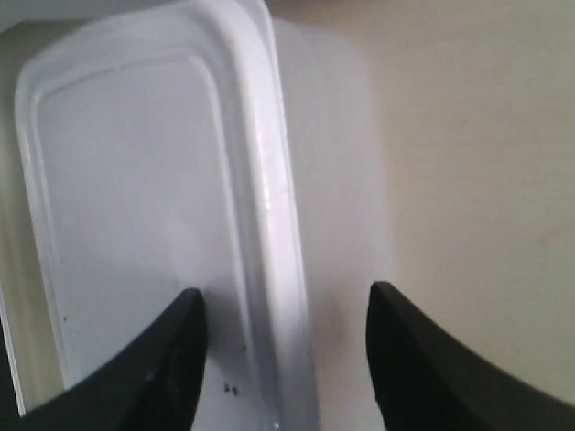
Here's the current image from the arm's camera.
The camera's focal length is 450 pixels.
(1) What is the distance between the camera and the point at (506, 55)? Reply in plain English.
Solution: About 12.3 centimeters.
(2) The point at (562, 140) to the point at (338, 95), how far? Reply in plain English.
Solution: My estimate is 7.1 centimeters.
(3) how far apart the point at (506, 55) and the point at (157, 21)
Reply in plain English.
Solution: roughly 9.3 centimeters
